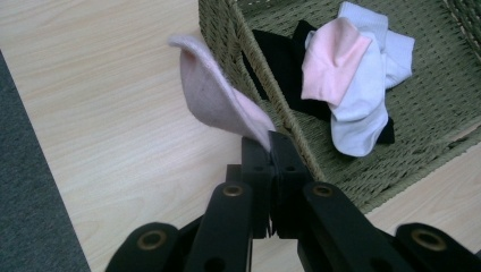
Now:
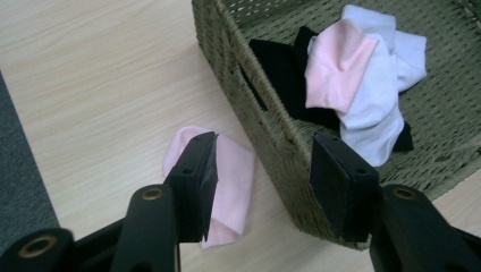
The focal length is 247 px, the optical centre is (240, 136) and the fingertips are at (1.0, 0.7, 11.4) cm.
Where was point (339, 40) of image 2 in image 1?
[336, 37]
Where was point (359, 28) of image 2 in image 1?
[355, 27]
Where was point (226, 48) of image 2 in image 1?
[231, 38]
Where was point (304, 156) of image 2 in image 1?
[300, 144]
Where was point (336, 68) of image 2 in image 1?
[331, 63]
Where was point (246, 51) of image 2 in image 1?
[253, 44]
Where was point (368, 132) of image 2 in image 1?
[355, 124]
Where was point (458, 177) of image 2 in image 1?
[430, 167]
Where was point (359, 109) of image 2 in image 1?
[349, 103]
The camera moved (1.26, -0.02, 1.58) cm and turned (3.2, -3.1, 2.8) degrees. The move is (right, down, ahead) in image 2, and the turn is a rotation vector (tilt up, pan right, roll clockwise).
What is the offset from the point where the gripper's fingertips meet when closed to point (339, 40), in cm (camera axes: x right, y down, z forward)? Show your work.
Same point in image 1: (336, 37)
Lens distortion: small
With the camera's turn undone = (336, 37) rotated by (-3.2, 3.1, -2.8) degrees = (345, 46)
Shift in x = 345 - 339 = 6 px, too small to triangulate
Depth ≈ 25.2 cm
Right of the camera = (x - centre x) × depth / focal length = (339 - 240) × 25.2 / 247 = 10.1 cm
Down from the camera = (y - centre y) × depth / focal length = (40 - 136) × 25.2 / 247 = -9.8 cm
Offset = (right, down, depth) - fingertips = (10.1, -9.8, 25.2) - (1.0, 0.7, 11.4) = (9.1, -10.5, 13.8) cm
Between the fingers? no
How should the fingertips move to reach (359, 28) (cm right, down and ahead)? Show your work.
Same point in image 1: (355, 27)
Lens distortion: small
With the camera's turn undone = (355, 27) rotated by (-3.2, 3.1, -2.8) degrees = (364, 35)
Shift in y = 35 - 28 = 7 px, too small to triangulate
Depth ≈ 23.5 cm
Right of the camera = (x - centre x) × depth / focal length = (359 - 240) × 23.5 / 247 = 11.3 cm
Down from the camera = (y - centre y) × depth / focal length = (28 - 136) × 23.5 / 247 = -10.3 cm
Offset = (right, down, depth) - fingertips = (11.3, -10.3, 23.5) - (1.0, 0.7, 11.4) = (10.3, -11.0, 12.1) cm
Between the fingers? no
